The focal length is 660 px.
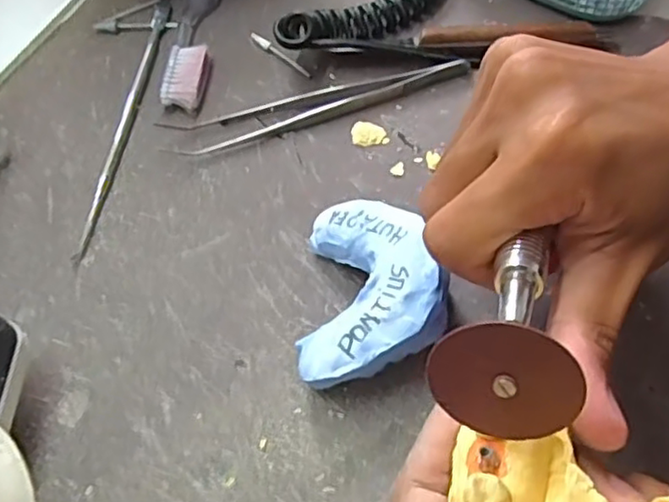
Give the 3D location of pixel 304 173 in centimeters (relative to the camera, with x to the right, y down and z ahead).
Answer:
(-1.2, -3.5, 29.1)

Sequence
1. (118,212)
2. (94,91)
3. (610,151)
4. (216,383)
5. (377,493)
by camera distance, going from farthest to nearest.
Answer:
(94,91) > (118,212) > (216,383) > (377,493) > (610,151)

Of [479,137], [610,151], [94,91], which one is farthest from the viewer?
[94,91]

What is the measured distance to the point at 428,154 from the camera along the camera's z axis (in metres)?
0.288

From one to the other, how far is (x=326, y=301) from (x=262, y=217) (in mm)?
49

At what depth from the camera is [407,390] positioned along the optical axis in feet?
0.773

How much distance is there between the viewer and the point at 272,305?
0.260m

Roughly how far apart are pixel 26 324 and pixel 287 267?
0.308 ft

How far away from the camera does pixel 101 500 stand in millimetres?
231

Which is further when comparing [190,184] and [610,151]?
[190,184]

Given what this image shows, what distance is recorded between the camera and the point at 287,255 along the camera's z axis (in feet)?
0.889

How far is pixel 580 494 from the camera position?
0.498 feet

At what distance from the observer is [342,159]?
0.293 metres

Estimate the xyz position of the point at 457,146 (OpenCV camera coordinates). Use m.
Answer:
(0.037, -0.032, 0.192)

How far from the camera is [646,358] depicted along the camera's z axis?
23.0cm

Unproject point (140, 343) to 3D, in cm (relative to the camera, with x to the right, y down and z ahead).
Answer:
(-6.7, 3.1, 25.7)

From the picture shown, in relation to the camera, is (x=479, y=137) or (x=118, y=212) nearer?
(x=479, y=137)

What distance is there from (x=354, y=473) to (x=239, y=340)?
0.208ft

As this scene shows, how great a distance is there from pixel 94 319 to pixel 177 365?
0.038 meters

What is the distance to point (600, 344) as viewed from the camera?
16.6 centimetres

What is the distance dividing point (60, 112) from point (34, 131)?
0.047 feet

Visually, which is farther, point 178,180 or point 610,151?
point 178,180

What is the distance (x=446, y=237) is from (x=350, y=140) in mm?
126
